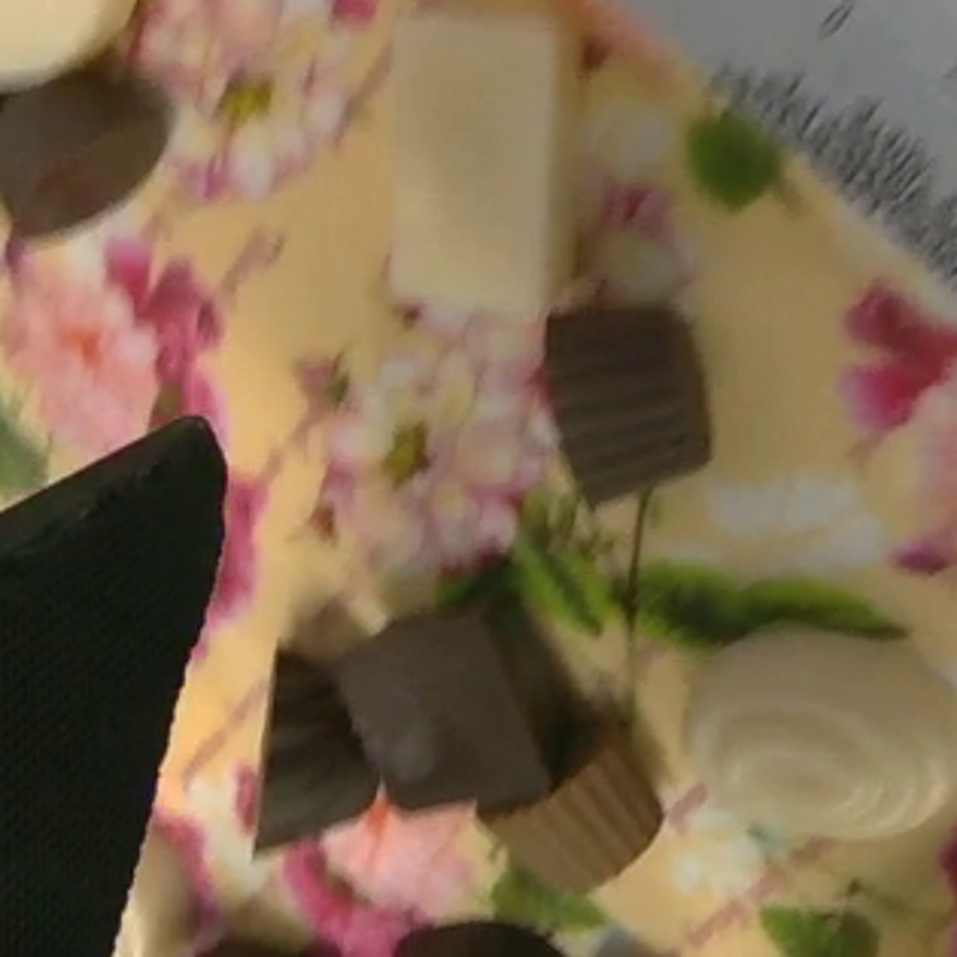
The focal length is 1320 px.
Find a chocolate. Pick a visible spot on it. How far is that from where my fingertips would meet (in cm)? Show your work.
Where the fingertips would meet: at (600, 447), depth ~ 14.9 cm
Chocolate: at (618, 347), depth ~ 16.3 cm
Forward = object depth - fingertip depth = 16.3 - 14.9 = 1.4 cm
Right of the fingertips ~ 0.2 cm
Down from the fingertips ~ -1.1 cm
Distance = sqrt(forward**2 + right**2 + down**2) = sqrt(1.4**2 + 0.2**2 + (-1.1)**2) = 1.8 cm
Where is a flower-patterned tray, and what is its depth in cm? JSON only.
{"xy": [205, 308], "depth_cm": 19.8}
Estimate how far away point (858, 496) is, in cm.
17.2
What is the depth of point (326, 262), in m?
0.189
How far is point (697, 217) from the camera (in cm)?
17.0
